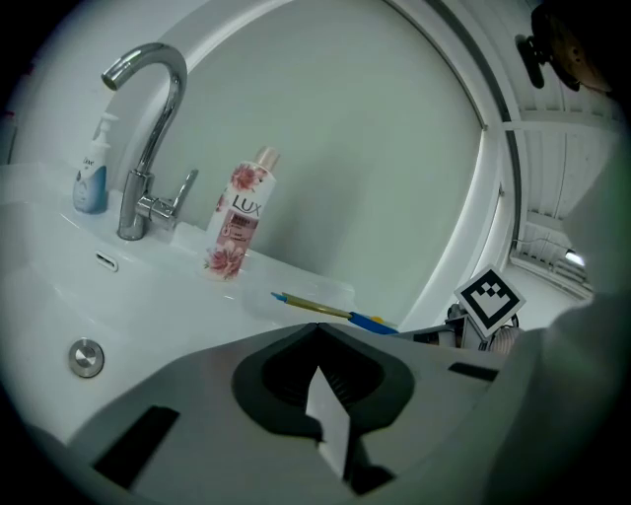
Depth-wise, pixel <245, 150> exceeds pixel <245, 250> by 101 mm.
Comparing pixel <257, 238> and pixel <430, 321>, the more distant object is pixel <430, 321>.
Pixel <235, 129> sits 293 mm from the camera.
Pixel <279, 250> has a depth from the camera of 434 mm.
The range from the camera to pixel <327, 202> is 439 mm.
